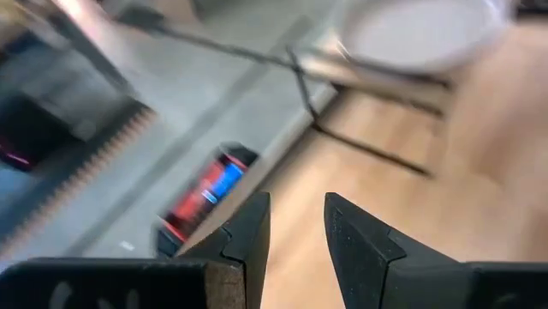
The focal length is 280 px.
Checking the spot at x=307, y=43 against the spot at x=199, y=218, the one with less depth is the spot at x=199, y=218.
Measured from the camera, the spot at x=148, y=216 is 5 feet away.
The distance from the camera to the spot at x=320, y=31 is 8 feet.
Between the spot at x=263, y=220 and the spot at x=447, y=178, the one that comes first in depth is the spot at x=263, y=220.
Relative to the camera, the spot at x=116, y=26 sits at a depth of 13 feet.
